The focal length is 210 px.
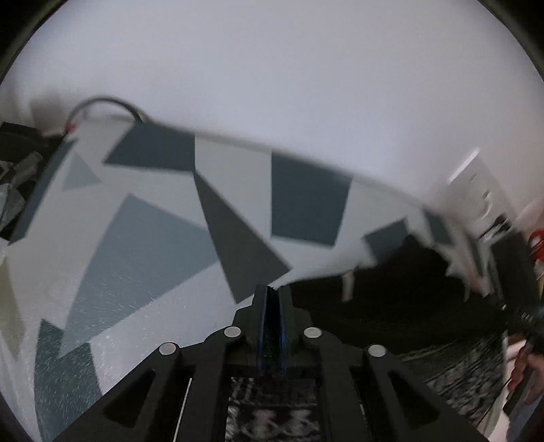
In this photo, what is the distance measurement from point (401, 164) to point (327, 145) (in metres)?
0.115

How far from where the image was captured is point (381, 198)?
0.952 feet

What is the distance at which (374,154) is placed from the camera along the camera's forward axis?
0.230 meters

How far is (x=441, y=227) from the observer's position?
1.100 ft

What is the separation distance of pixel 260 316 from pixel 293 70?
7.78 inches

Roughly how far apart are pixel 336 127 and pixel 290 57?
0.311 ft

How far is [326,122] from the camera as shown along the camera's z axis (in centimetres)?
19.8

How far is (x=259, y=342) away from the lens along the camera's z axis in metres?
0.070

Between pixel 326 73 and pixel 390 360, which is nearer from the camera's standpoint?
pixel 390 360

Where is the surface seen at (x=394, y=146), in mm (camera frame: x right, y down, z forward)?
(155, -113, 214)

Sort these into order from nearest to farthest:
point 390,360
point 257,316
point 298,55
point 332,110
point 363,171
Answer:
point 390,360 → point 257,316 → point 298,55 → point 332,110 → point 363,171

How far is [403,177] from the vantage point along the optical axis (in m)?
0.259

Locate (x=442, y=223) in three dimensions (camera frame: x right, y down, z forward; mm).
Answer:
(372, -27, 345)

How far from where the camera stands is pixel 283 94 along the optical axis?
0.171 meters

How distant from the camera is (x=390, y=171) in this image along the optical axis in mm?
251

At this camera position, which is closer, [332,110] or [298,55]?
[298,55]

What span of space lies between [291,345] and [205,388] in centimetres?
3.5
